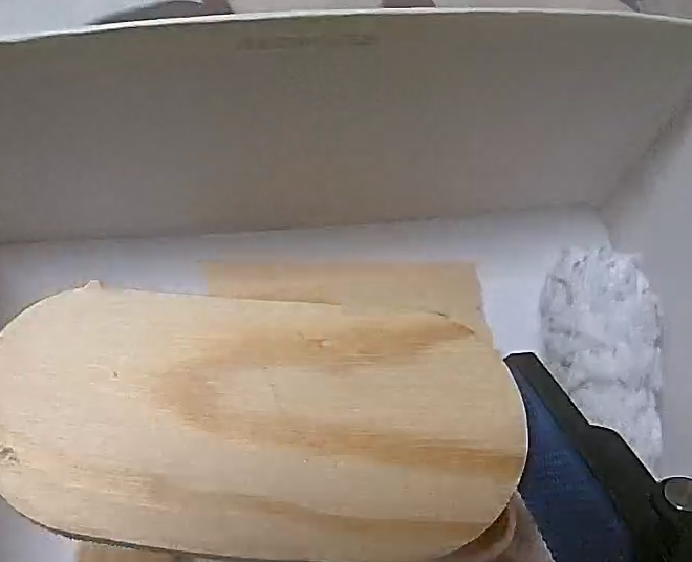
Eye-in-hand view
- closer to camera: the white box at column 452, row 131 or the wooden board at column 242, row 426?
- The wooden board.
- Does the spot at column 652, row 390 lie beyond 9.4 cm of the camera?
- Yes.
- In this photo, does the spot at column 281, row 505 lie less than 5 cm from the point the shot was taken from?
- No.
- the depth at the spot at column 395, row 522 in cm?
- About 9.3 cm.
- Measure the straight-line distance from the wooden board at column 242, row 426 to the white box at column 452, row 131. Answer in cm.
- About 12.3 cm.
